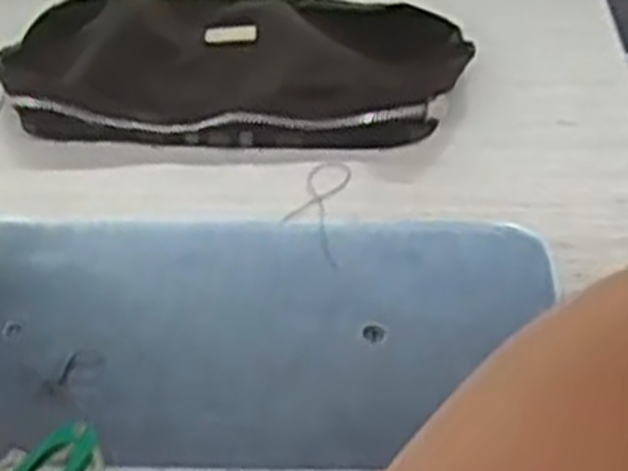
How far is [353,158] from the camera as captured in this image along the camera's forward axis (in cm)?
56.7

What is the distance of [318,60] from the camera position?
630 millimetres

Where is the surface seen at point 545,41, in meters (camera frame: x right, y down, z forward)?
(0.131, -0.110, 0.647)

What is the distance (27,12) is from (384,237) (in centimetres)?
31.4

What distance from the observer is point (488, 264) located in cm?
49.9

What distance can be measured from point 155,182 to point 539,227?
0.619 ft

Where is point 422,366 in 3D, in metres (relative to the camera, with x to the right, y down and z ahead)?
(0.042, 0.052, 0.445)

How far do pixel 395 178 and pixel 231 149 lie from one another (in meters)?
0.09

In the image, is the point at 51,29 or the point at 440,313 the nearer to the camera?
the point at 440,313

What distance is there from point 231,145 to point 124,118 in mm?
61

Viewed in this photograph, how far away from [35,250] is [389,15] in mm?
263

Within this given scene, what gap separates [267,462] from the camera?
1.361 ft

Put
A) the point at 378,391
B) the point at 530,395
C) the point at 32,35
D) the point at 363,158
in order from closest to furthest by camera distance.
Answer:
the point at 530,395 → the point at 378,391 → the point at 363,158 → the point at 32,35

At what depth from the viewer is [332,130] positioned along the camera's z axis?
579mm

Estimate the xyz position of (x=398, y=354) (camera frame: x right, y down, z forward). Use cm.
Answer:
(3.3, 4.7, 44.9)

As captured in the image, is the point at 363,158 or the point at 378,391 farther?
the point at 363,158

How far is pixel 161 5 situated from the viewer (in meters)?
0.67

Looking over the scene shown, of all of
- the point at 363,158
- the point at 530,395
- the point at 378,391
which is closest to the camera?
the point at 530,395

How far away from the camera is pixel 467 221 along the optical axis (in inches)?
20.76

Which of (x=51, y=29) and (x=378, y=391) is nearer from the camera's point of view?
(x=378, y=391)

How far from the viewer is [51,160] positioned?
57.7cm

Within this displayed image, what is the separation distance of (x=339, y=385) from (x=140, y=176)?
0.18 metres

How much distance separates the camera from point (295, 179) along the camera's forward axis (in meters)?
0.56
